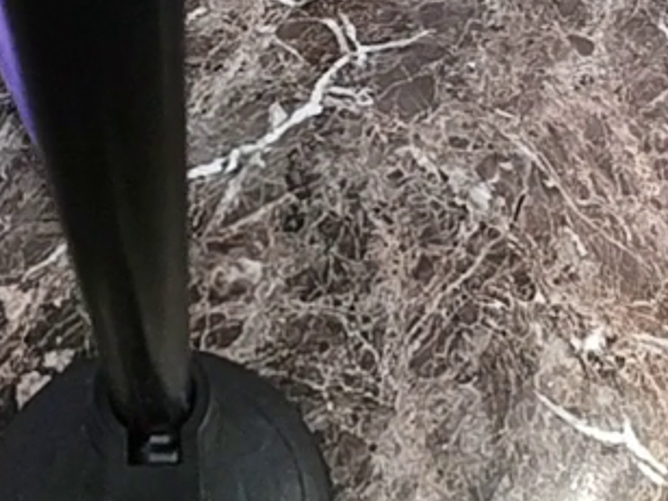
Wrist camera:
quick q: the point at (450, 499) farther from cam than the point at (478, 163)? no
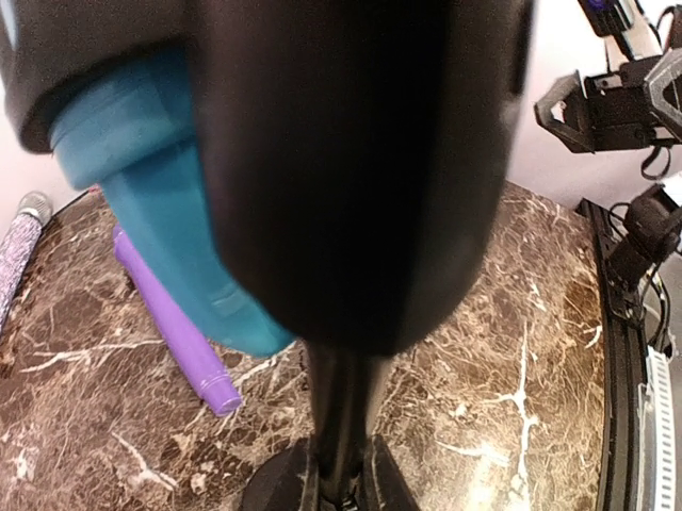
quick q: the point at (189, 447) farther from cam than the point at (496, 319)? no
